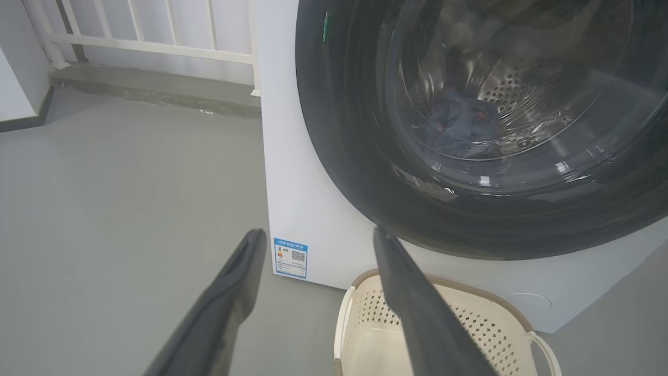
dist the glossy black washing machine door near [350, 132] to the white railing near [139, 42] in cm? Answer in JSON.
=> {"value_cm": 114.3}
What is the depth value of the white railing near [139, 42] in cm? Answer in JSON.
=> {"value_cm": 98.3}
Estimate the real-world distance between the point at [131, 366] and the point at [475, 206]. (Unit: cm) Answer in JSON.
=> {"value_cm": 56.5}
